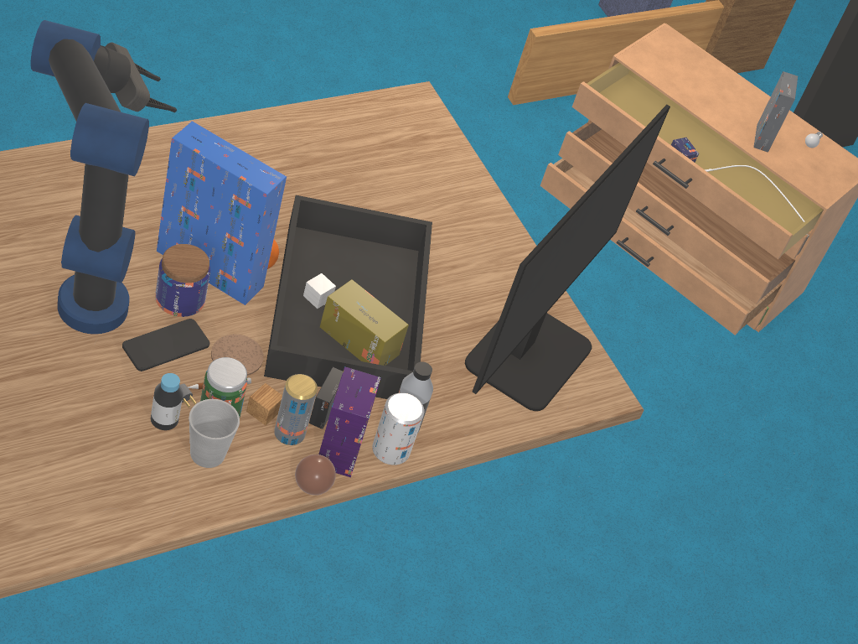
* **the phone at <165, 345> range from camera:** 2.9m.
* **est. distance the coaster at <239, 351> to the cube at <318, 290>:** 0.2m.
* **the cube at <318, 290> distance from viewpoint:** 3.0m.
* **greater camera distance (pixel <322, 345>, pixel <18, 56>):** Pixel <18, 56>.
* **measured distance the can at <398, 428> to pixel <731, 615>:** 1.3m.
